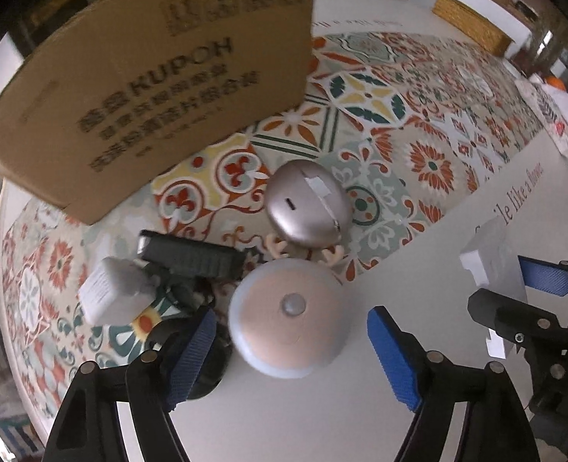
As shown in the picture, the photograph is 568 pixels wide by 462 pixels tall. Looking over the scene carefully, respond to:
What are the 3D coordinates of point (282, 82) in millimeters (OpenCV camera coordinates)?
(-2, -117, 161)

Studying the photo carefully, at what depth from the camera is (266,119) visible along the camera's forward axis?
197mm

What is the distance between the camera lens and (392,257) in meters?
0.158

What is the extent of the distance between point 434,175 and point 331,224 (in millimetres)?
124

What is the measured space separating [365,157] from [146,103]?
0.168 m

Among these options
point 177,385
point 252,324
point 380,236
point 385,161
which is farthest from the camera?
point 385,161

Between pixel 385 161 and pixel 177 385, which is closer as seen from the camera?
pixel 177 385

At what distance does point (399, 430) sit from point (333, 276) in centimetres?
13.8

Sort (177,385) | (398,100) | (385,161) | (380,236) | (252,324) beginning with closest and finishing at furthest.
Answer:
(177,385) → (252,324) → (380,236) → (385,161) → (398,100)

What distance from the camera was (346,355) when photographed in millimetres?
138

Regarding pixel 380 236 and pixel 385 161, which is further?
pixel 385 161

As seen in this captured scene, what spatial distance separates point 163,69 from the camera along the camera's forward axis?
9.9 centimetres

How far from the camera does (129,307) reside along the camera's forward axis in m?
0.126

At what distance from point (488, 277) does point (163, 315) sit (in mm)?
202

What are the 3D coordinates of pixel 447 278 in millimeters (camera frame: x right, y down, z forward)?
(128, 35, 152)

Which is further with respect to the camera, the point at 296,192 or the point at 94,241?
the point at 94,241

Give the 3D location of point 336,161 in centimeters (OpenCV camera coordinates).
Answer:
(4.2, -5.6, 18.2)

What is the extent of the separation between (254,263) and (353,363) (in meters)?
0.096

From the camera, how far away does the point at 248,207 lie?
0.560 feet

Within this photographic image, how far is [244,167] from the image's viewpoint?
0.181 m

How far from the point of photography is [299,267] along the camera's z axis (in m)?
0.129

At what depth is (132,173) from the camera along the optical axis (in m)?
0.154

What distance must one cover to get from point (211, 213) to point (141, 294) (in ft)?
0.249
